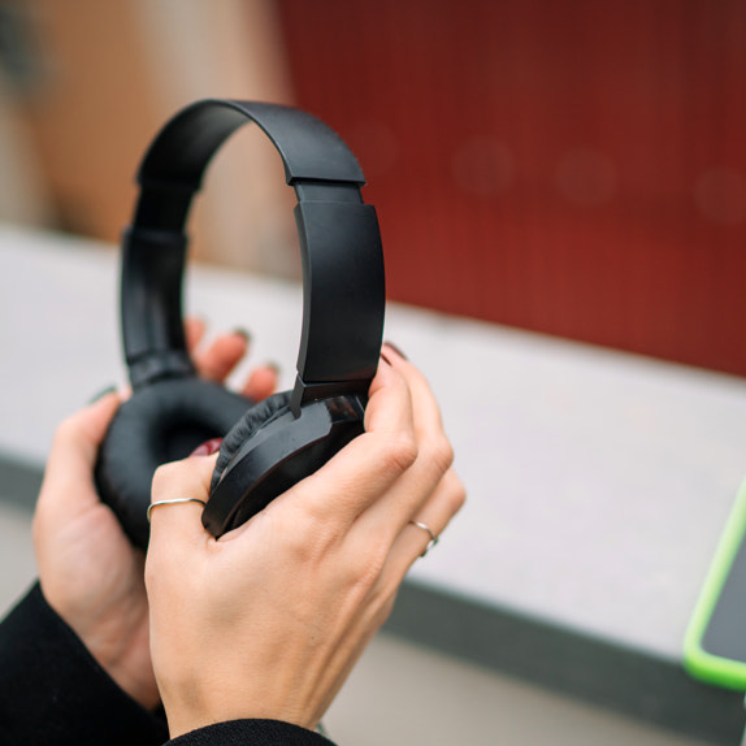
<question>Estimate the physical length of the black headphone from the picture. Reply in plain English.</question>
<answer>Best guess, 6.5 inches.</answer>
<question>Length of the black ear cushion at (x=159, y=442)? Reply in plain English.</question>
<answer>That's around 2.9 inches.</answer>
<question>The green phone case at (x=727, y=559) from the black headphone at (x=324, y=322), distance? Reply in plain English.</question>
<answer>It's about 10.5 inches.</answer>
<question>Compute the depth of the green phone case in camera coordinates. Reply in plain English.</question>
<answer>It's about 24.1 inches away.</answer>
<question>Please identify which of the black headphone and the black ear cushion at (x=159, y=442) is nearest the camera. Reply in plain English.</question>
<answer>Going with the black headphone.</answer>
